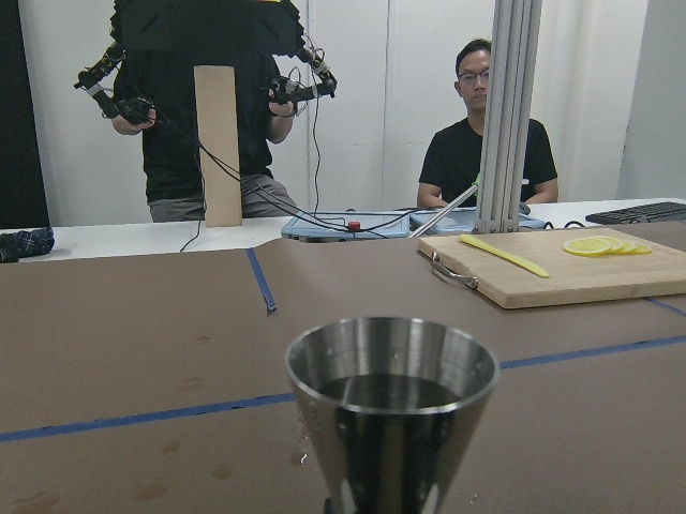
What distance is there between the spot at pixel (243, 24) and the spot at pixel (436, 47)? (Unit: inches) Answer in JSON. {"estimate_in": 69.3}
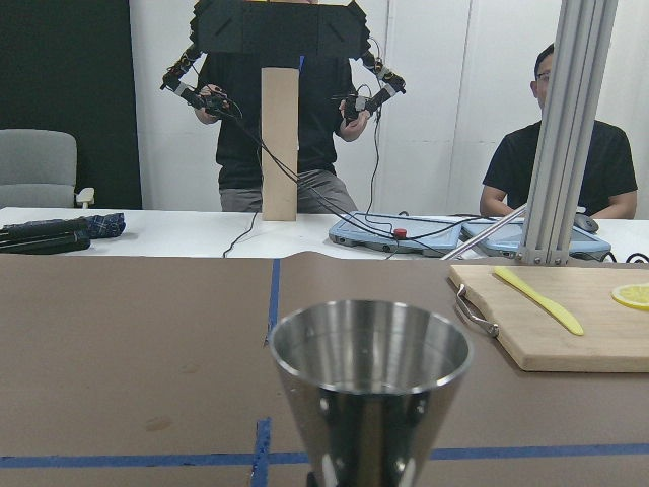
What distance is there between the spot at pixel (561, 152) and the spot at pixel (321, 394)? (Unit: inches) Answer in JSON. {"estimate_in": 25.1}
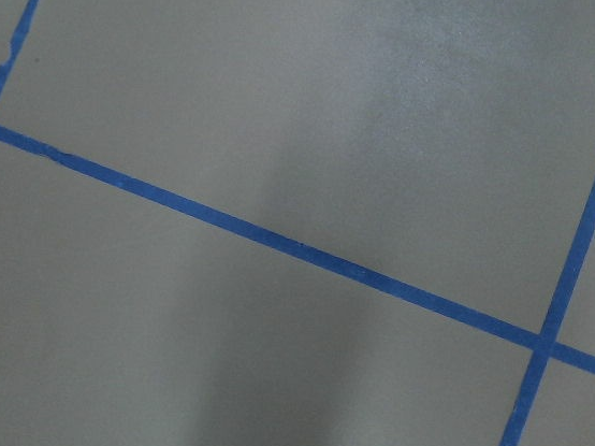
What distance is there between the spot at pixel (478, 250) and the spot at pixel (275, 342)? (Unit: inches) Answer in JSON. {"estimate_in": 5.5}
